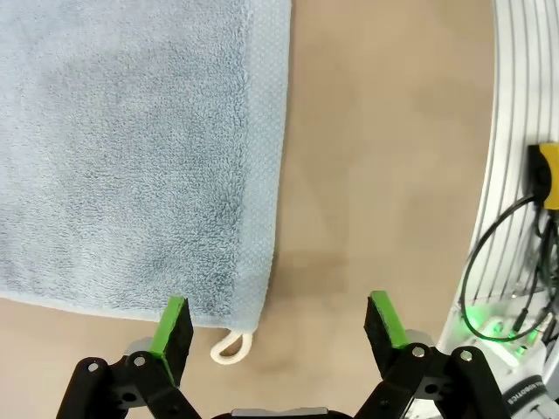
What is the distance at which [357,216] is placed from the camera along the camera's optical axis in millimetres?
160

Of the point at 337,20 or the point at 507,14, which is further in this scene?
the point at 507,14

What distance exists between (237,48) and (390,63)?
0.245ft

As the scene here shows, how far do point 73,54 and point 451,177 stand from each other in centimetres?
21.0

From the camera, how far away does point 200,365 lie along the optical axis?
18.0cm

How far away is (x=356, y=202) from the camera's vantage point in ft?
0.516

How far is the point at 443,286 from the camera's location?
18.1 cm

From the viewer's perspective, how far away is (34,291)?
0.153 meters

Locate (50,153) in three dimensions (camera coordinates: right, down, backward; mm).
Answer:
(-118, -32, -132)

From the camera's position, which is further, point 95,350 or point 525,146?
point 525,146

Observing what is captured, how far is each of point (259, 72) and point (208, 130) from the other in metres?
0.036

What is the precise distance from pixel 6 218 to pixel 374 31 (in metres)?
0.227

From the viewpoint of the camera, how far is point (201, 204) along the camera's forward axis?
0.490ft

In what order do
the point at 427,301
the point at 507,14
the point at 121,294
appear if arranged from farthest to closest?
the point at 507,14
the point at 427,301
the point at 121,294

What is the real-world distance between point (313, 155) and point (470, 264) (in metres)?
0.308

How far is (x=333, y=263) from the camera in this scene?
16.6 centimetres

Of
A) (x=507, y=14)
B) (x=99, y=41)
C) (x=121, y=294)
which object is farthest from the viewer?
(x=507, y=14)

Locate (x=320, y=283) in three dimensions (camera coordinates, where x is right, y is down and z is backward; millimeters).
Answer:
(23, 37, -169)

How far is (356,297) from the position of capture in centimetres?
17.5

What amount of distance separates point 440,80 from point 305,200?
9.8 cm

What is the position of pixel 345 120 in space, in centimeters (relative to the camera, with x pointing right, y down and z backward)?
(3.2, -4.6, -14.4)

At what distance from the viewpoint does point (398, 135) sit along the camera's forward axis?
0.149 m

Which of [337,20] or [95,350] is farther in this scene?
[95,350]
